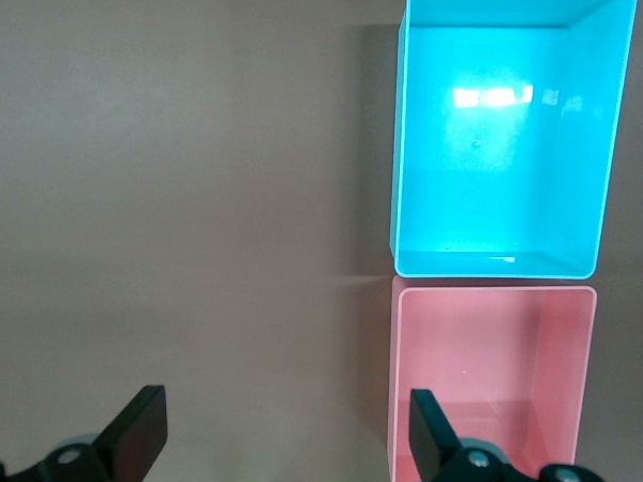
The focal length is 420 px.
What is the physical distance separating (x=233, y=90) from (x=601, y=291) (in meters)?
0.596

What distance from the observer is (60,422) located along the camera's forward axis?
0.644 metres

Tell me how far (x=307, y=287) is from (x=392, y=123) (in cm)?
25.8

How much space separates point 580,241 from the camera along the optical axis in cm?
51.8

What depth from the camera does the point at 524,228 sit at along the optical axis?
0.588 m

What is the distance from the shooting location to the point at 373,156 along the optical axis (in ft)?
1.866

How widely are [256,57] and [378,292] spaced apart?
14.33 inches

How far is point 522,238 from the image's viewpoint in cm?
59.1

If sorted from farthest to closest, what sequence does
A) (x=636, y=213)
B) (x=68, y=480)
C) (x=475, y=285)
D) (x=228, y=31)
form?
(x=636, y=213)
(x=228, y=31)
(x=475, y=285)
(x=68, y=480)

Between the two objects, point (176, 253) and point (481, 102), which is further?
point (176, 253)

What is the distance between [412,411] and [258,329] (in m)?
0.493

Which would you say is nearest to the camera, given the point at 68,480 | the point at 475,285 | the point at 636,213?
the point at 68,480

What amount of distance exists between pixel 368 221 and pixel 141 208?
0.319 metres

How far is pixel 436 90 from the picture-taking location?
554mm

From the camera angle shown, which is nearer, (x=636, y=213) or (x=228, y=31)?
(x=228, y=31)

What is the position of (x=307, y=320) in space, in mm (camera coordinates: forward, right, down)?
(612, -22, 118)

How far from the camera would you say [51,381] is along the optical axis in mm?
631

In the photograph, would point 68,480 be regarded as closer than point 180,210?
Yes

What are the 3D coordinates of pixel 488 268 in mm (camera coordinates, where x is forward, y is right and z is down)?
(520, 209, 34)

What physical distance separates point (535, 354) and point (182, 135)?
0.604 meters

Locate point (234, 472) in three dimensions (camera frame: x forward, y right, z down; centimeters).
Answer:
(66.0, -14.1, 37.5)

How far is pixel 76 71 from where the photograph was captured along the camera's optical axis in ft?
1.802

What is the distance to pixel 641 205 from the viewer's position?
22.76 inches
